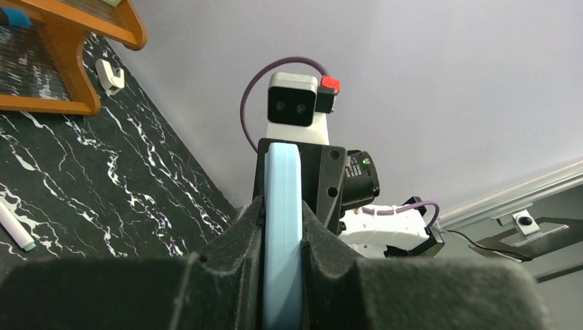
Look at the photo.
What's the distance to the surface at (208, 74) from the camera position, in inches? The depth is 27.2 in.
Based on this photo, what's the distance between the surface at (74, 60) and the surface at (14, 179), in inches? That's roughly 8.7 in.
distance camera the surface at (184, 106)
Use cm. The depth is 72.8 cm.
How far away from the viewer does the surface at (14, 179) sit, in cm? Estimated at 35.8 cm.
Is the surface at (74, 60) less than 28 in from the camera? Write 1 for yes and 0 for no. 1
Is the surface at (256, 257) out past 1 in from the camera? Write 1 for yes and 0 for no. 1
